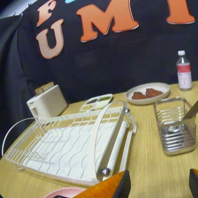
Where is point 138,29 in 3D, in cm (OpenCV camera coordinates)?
(15.4, -41.0, 61.2)

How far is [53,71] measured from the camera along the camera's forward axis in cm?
91.8

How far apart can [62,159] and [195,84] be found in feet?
2.08

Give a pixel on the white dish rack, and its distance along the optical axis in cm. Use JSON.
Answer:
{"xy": [68, 144], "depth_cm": 39.6}

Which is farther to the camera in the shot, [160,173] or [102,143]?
[102,143]

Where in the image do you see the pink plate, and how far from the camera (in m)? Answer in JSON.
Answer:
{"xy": [70, 191], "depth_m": 0.217}

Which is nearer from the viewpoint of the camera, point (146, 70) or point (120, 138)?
point (120, 138)

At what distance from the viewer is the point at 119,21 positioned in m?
0.62

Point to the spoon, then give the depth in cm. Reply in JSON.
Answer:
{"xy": [197, 106], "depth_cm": 14.4}

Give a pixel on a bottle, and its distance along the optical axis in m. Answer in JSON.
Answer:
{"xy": [183, 70], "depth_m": 0.457}

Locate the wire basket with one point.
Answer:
[175,130]

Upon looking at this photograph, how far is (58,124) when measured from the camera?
584 mm

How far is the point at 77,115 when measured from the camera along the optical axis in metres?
0.43

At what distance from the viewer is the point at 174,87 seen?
564mm

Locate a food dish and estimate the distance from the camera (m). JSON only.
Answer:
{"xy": [147, 93], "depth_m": 0.546}

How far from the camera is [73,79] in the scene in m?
0.88

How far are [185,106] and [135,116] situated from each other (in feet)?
0.66

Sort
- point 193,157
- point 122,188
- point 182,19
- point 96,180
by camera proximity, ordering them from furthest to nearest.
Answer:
1. point 182,19
2. point 193,157
3. point 96,180
4. point 122,188

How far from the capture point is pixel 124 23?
618 mm

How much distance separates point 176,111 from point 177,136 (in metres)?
0.09

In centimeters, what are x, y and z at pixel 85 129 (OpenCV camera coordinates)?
(-4.6, 10.7, 43.4)

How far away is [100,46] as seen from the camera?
72.6 centimetres

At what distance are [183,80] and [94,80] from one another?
50.4cm
